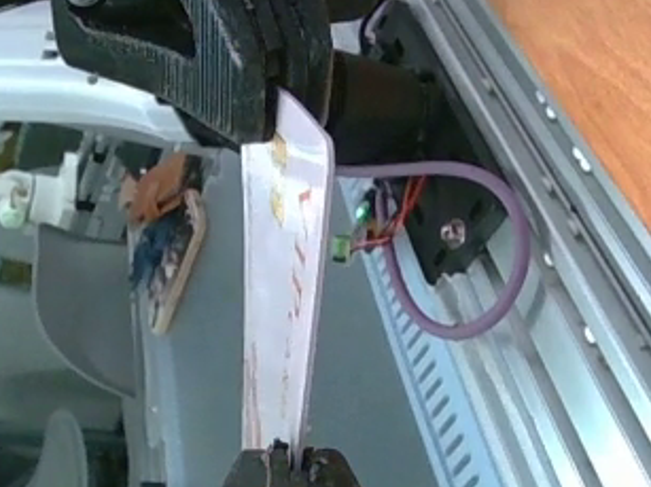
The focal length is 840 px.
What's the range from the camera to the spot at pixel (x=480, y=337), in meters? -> The depth is 0.414 m.
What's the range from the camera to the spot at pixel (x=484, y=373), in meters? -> The depth is 0.410 m.
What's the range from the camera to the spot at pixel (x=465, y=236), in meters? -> The depth is 0.424 m.
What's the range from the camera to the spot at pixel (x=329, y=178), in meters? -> The depth is 0.096 m.
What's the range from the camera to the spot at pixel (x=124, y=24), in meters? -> The depth is 0.148 m.
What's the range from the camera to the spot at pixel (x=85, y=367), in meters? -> The depth is 0.966 m.
